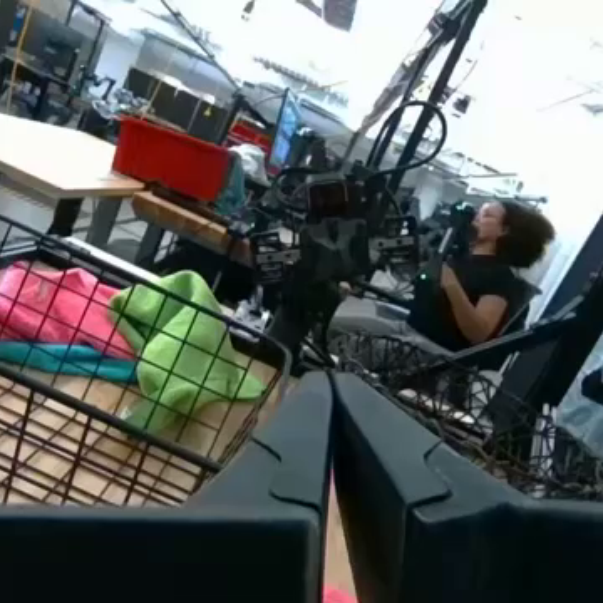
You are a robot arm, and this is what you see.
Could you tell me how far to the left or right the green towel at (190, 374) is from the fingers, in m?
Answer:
0.097 m left
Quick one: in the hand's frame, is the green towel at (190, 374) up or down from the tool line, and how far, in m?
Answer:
0.168 m down
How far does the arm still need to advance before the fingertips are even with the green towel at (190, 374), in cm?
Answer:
Approximately 34.0 cm
